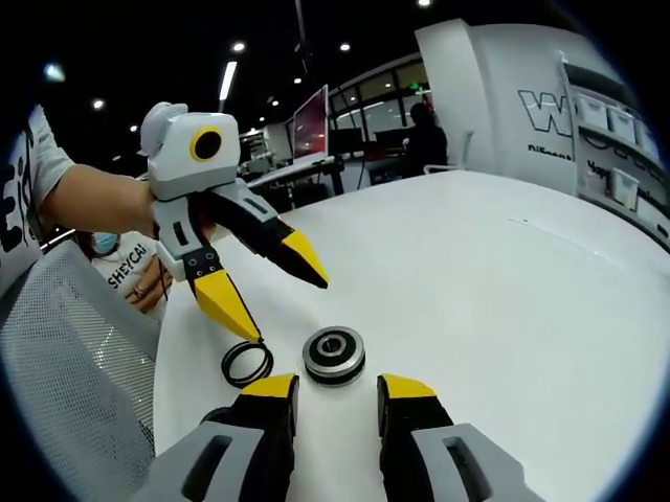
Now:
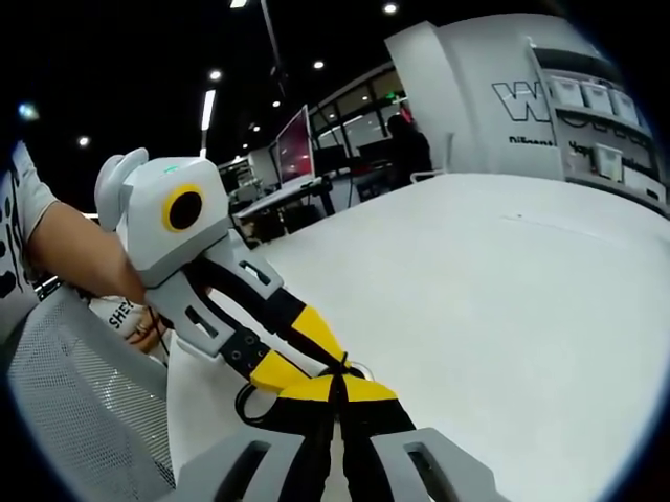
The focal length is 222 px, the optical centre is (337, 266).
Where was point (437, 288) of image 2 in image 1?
[436, 273]
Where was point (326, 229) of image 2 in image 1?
[334, 206]
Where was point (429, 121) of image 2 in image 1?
[450, 117]
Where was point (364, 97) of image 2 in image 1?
[387, 84]
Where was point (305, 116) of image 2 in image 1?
[324, 96]
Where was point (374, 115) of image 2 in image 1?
[395, 103]
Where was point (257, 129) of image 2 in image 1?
[275, 103]
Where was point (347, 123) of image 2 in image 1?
[367, 108]
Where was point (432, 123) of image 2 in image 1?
[453, 120]
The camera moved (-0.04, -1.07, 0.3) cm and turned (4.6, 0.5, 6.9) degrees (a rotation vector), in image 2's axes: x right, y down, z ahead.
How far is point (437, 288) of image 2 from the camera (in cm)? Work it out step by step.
Match in image 1: (436, 273)
Lens distortion: too large to triangulate
Depth by eye ≈ 21.4 cm
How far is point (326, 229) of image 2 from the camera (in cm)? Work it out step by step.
Match in image 1: (334, 206)
Lens distortion: small
Without the rotation = (334, 206) rotated by (-4.6, -0.5, -6.9) degrees = (326, 226)
Disparity in y = 226 - 229 = -3 px, too small to triangulate
Depth by eye ≈ 52.9 cm
